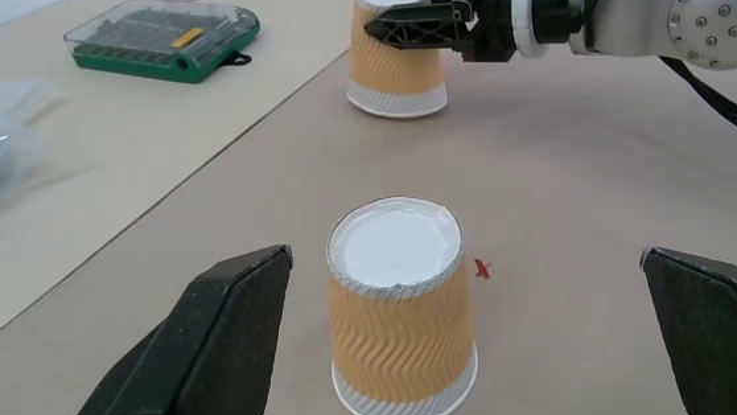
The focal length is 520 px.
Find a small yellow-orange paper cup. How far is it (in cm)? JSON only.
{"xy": [399, 316], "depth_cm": 18.6}
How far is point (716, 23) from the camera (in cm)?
27.0
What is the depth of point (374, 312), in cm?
18.4
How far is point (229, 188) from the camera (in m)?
0.347
